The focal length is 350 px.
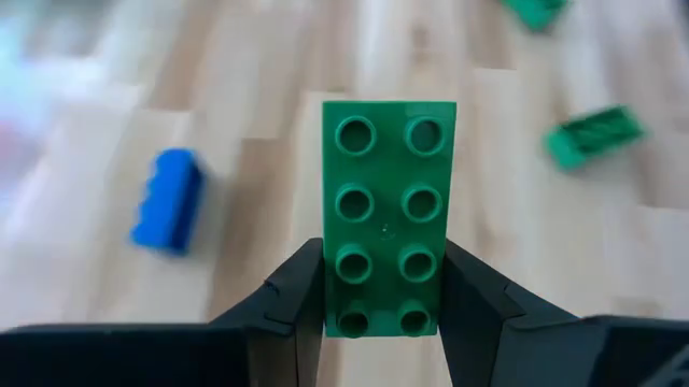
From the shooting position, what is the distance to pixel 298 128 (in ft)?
0.898

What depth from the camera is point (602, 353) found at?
4.2 centimetres

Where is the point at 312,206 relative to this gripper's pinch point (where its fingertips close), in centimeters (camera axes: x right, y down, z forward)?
(-3.5, -1.2, 14.2)

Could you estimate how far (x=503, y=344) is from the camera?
0.063 meters

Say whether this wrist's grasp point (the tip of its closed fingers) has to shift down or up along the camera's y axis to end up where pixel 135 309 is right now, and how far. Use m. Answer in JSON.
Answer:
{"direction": "down", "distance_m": 0.053}

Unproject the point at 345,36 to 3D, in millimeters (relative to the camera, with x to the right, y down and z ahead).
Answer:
(-2, -143, 310)

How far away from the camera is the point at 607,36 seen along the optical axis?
32.8 centimetres

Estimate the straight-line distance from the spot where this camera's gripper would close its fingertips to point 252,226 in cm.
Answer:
15.5

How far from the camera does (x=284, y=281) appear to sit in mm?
75

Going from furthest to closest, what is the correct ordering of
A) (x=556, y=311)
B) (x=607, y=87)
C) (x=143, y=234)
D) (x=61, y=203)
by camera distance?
(x=607, y=87) → (x=61, y=203) → (x=143, y=234) → (x=556, y=311)

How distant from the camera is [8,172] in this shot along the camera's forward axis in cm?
24.5

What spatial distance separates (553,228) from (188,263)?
261mm

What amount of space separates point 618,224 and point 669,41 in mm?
210

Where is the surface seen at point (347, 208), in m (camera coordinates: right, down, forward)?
(0.000, 0.003, 0.085)

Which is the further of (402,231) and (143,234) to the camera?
(143,234)

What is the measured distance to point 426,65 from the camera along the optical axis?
0.303 metres

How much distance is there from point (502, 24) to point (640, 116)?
144 mm

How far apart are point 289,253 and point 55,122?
0.208m

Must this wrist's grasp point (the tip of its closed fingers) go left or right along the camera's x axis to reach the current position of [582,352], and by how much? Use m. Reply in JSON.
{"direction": "right", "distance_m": 0.021}

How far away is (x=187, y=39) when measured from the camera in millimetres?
299

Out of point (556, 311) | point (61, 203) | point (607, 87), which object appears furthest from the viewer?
point (607, 87)

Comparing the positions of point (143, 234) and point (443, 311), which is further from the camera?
point (143, 234)

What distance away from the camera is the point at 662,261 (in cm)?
25.0

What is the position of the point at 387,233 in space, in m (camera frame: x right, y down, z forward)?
(0.010, 0.009, 0.086)

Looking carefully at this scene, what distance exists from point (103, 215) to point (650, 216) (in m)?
0.402

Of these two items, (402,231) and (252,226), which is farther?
(252,226)
